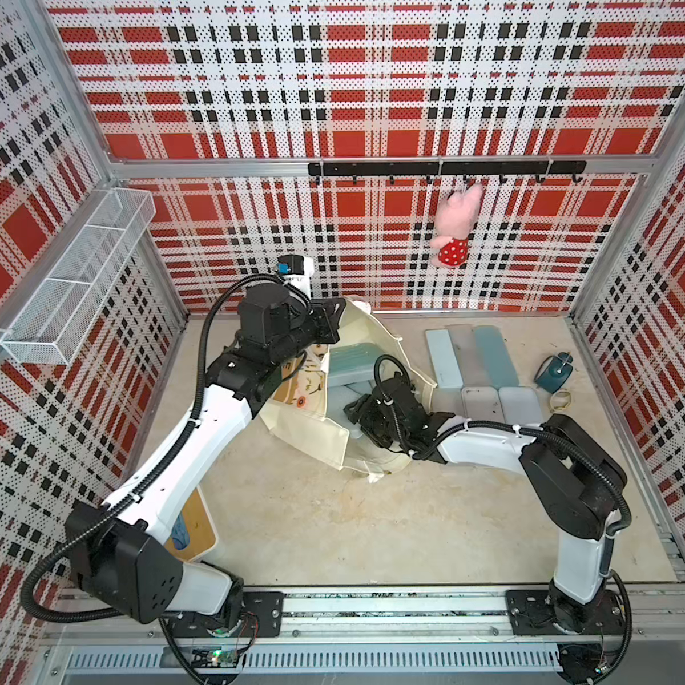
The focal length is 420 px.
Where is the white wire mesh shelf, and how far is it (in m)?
(51, 329), 0.694 m
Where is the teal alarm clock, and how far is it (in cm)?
(553, 372), 100.0 cm
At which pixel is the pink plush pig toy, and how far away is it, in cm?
(455, 216), 93.3 cm
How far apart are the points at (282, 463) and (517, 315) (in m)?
0.830
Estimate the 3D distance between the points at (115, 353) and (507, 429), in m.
0.868
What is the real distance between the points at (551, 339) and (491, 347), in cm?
17.9
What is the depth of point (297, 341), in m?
0.623
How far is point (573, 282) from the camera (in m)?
1.196
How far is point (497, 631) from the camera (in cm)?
73.0
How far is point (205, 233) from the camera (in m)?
1.068
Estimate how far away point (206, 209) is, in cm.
101.4
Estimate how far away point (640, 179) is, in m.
0.948
